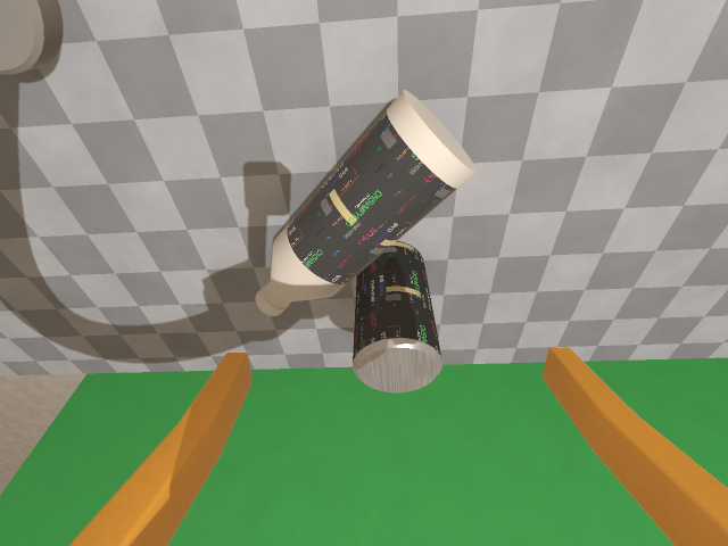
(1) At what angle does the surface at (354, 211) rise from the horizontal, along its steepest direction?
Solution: 26°
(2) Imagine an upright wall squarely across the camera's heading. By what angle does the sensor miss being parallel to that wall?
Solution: 49°
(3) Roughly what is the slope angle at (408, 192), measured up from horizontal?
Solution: 1°
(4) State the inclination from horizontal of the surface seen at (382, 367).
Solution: 0°
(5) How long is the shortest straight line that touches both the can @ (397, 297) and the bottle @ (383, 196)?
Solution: 0.7 centimetres
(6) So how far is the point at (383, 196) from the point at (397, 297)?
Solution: 8.2 centimetres
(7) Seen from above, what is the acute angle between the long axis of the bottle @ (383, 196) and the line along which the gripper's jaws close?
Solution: 48°
